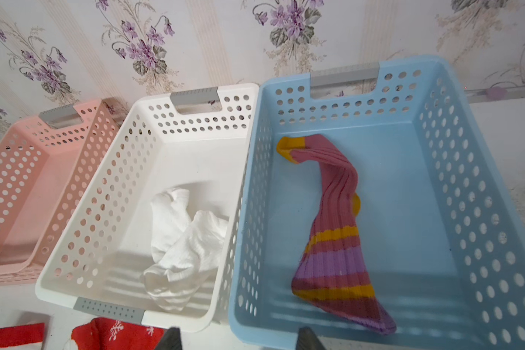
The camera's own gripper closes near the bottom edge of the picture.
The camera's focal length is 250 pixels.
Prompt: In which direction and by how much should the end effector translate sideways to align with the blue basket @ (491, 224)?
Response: right: 21 cm

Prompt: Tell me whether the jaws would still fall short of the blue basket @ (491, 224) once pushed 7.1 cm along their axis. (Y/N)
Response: Y

